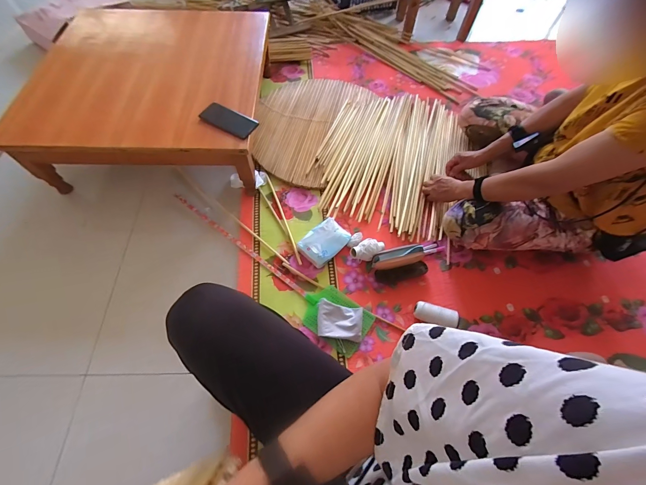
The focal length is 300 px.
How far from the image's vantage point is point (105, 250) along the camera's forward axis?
1.040 meters

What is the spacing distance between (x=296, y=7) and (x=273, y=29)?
27.9cm

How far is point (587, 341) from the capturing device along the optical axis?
0.839 meters

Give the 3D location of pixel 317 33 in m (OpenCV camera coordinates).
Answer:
(-0.027, -0.974, 1.402)

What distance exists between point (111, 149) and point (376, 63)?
1.102 metres

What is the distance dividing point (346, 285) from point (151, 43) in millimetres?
1021

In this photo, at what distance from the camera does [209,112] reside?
85.0 centimetres

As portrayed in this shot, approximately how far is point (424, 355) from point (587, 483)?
0.138 m

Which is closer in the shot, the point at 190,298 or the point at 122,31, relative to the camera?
the point at 190,298

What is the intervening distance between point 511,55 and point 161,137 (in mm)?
1609

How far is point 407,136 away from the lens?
1138mm

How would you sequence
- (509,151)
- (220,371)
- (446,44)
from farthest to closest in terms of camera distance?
(446,44)
(509,151)
(220,371)

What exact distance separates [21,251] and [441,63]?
175.8 cm

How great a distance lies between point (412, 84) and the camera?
128.0 centimetres

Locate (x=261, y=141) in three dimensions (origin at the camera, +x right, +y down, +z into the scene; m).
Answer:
(-0.220, -0.360, 1.074)

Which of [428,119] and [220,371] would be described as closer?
[220,371]

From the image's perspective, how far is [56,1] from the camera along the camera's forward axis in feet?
4.205

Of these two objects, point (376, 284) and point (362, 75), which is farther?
point (362, 75)

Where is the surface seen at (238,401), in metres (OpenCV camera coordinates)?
(-0.106, 0.199, 0.375)

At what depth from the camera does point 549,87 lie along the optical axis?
1.280 m

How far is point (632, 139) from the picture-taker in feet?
1.801

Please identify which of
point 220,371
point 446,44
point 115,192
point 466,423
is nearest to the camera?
point 466,423

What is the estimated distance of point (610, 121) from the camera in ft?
2.029
